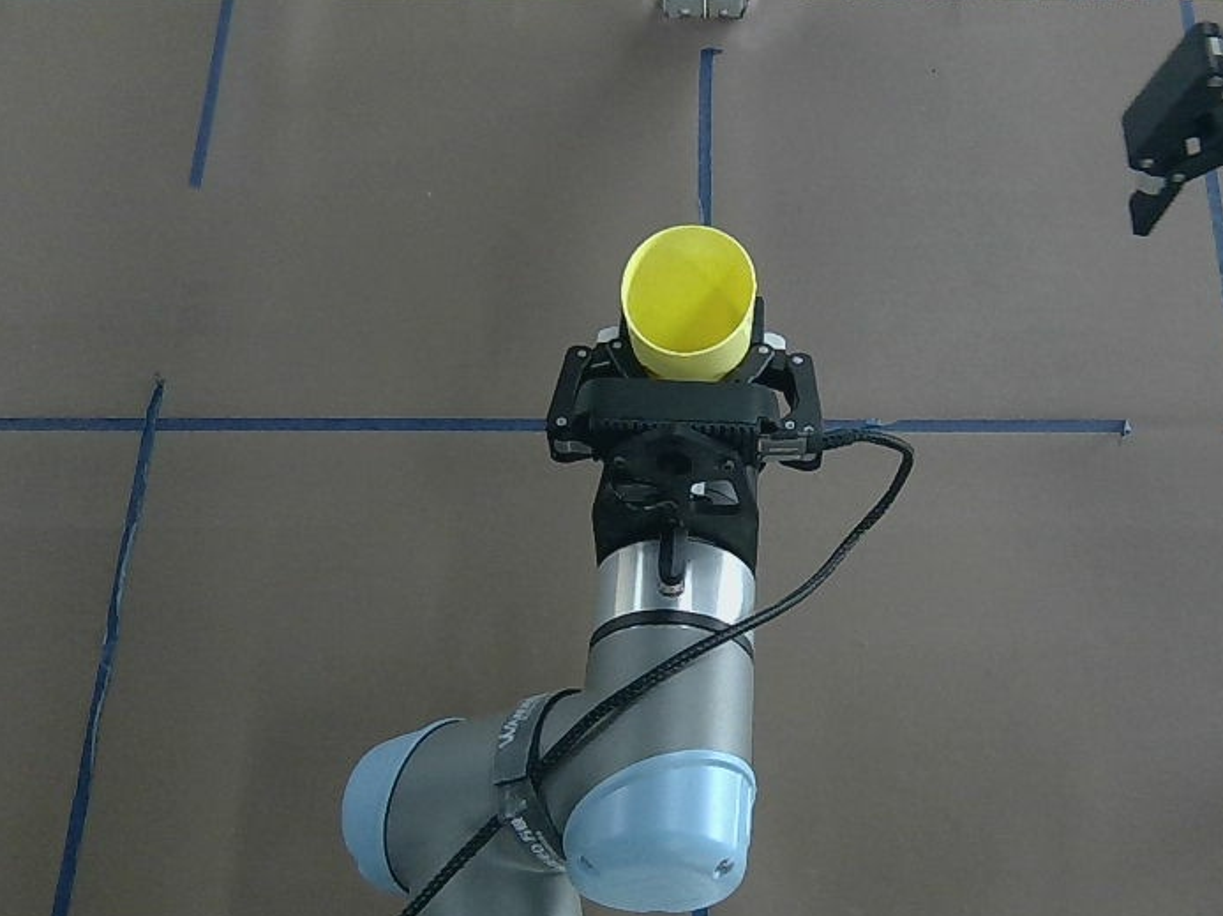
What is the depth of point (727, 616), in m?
0.544
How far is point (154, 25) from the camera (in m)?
1.026
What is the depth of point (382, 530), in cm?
86.6
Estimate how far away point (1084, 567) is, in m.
0.860
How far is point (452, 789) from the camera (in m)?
0.539
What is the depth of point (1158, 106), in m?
0.516
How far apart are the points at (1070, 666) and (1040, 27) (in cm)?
55.5
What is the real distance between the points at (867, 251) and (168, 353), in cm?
52.9
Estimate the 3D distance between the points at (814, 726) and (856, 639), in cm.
6.8
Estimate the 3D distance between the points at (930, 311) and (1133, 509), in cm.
21.1
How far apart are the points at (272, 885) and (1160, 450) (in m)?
0.674
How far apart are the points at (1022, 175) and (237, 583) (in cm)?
66.8
